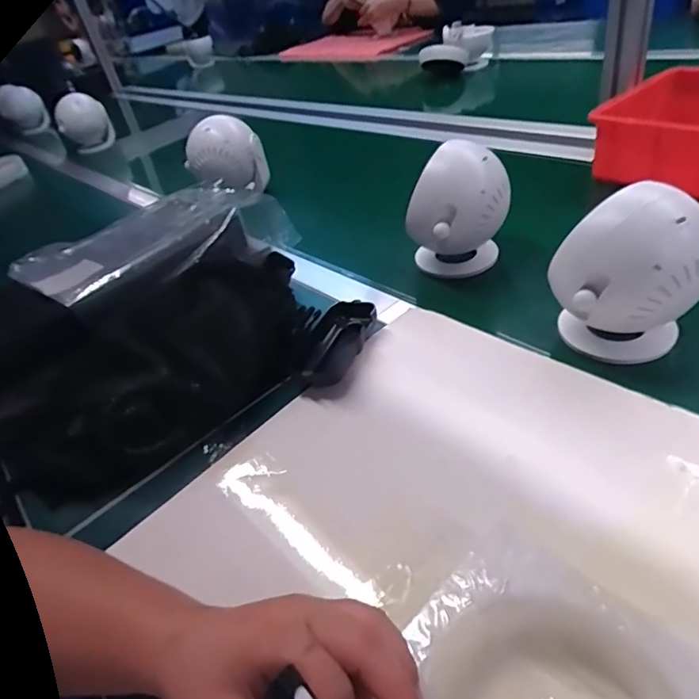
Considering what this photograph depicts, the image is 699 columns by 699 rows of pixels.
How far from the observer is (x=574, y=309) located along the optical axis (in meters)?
0.400

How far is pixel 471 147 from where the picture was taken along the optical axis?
0.502 m

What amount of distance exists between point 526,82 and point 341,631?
1406mm

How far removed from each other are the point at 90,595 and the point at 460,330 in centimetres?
34.2

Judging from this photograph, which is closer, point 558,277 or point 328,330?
point 558,277

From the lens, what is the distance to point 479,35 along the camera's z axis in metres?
1.158

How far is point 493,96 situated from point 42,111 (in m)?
1.325

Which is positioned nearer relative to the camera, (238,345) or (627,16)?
(238,345)

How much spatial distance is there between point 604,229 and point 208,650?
360 mm

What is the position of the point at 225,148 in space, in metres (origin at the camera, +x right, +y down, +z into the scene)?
(-0.187, -0.303, 0.768)

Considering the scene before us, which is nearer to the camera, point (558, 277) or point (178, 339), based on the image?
point (558, 277)

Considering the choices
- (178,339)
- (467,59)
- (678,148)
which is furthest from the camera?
(467,59)

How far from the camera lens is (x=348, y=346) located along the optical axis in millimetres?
481

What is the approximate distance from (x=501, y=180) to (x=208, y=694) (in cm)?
48.1

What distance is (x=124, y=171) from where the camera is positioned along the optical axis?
4.106 feet

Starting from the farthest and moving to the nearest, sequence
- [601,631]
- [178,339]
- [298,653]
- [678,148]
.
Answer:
[678,148]
[178,339]
[601,631]
[298,653]

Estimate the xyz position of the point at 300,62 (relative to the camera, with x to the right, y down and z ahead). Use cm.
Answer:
(-17.5, -103.2, 183.0)

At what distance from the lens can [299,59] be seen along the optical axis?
72.66 inches

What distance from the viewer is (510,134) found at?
874mm

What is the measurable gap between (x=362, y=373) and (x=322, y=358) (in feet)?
0.159

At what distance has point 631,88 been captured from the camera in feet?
2.210

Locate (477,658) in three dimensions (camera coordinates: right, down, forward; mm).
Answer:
(66, 160, 263)

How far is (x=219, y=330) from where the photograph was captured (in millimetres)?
467
